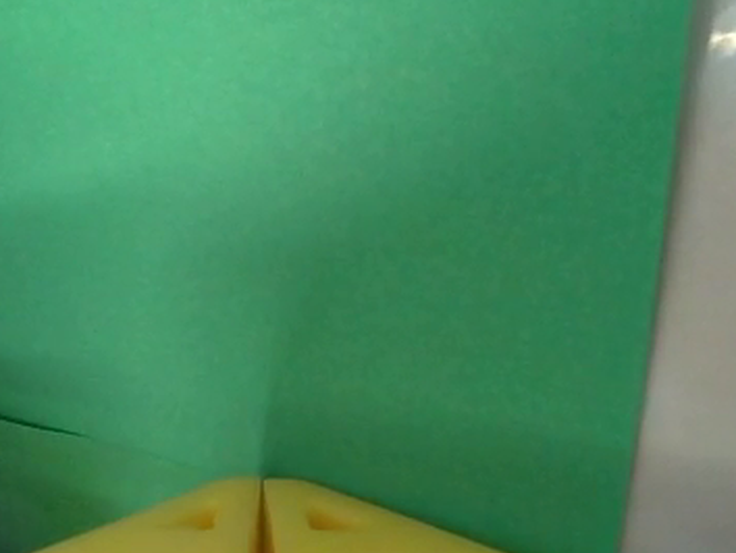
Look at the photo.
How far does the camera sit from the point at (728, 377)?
65 mm.
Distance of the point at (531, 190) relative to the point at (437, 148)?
About 9 mm, straight-line.
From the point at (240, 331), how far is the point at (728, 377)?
They're about 48 mm apart.
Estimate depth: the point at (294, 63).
Looks like 76 mm.
